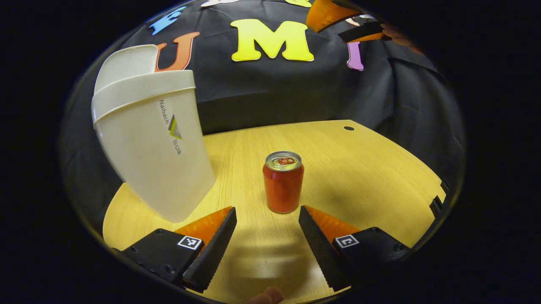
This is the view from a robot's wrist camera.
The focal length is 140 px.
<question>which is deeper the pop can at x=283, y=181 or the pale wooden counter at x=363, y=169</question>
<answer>The pale wooden counter.</answer>
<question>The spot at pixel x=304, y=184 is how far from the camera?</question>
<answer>Approximately 0.289 meters.</answer>
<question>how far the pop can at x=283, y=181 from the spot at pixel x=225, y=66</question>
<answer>Approximately 0.518 meters.</answer>
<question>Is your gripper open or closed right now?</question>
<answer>Your question is about my gripper, and it is open.</answer>
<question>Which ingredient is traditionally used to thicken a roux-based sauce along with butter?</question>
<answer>Wheat flour</answer>
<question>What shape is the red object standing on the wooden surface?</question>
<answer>A cylinder</answer>
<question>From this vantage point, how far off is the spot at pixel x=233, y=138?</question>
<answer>Approximately 0.531 meters.</answer>
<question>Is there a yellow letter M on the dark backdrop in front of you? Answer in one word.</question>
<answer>Yes</answer>
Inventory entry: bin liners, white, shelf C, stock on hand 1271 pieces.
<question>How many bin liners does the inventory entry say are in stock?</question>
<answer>The entry lists 1271 pieces in stock.</answer>
